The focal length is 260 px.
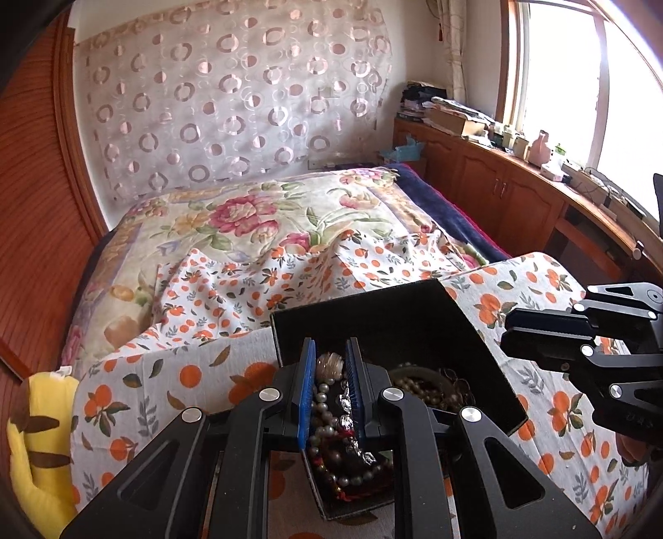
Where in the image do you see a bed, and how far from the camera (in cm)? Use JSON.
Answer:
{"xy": [249, 215], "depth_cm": 90.5}

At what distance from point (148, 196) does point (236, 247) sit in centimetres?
142.3

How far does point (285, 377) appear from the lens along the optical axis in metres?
0.093

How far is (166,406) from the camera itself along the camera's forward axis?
158mm

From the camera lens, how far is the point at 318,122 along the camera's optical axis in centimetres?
164.8

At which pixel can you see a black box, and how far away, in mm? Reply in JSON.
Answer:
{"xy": [373, 319], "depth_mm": 185}

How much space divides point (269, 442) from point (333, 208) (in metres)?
0.935

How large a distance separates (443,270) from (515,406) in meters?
0.613

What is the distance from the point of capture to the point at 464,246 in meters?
0.784

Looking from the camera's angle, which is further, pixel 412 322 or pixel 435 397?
pixel 412 322

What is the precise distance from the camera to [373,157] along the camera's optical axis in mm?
1933

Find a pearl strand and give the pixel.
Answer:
(321, 409)

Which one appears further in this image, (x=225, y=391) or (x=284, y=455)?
(x=225, y=391)

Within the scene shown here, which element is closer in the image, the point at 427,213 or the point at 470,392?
the point at 470,392

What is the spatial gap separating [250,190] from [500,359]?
112.9cm

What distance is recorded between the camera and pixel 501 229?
1.217 m

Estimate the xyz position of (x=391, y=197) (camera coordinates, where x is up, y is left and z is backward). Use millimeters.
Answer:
(363, -262, -1040)

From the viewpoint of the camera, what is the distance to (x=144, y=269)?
2.089 ft

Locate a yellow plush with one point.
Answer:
[37, 435]

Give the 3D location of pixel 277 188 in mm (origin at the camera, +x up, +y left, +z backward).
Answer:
(412, 238, -1059)

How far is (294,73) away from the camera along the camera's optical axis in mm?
1324
